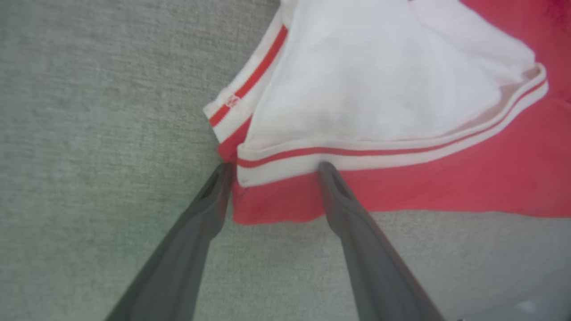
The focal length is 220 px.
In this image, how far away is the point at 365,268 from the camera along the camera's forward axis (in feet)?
0.20

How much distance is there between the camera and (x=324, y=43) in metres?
0.09

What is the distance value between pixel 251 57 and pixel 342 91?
42 mm

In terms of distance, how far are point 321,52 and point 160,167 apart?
0.08 m

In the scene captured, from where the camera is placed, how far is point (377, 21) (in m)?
0.09

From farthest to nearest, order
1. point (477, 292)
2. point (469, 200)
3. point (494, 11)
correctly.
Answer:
1. point (477, 292)
2. point (469, 200)
3. point (494, 11)

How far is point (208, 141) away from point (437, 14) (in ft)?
0.41

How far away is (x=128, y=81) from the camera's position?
8.3 cm

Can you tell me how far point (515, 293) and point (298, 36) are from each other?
330 mm

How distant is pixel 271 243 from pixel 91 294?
3.49 inches

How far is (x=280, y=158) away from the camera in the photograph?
3.93 inches

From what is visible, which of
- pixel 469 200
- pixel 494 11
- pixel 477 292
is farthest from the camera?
pixel 477 292

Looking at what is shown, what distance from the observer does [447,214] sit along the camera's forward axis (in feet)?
0.47

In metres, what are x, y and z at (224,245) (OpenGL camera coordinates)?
(-0.030, -0.047, -0.110)

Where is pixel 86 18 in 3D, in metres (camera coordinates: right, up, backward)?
(-0.073, 0.049, -0.076)

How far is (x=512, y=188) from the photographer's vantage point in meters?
0.15

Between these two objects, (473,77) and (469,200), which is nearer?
(473,77)

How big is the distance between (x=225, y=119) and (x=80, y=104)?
55mm

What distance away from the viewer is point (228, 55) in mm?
91

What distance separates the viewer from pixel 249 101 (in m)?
0.09

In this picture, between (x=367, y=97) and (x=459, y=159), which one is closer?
(x=367, y=97)

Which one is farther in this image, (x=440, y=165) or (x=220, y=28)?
(x=440, y=165)

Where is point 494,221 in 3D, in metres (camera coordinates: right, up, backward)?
(0.162, -0.053, -0.160)
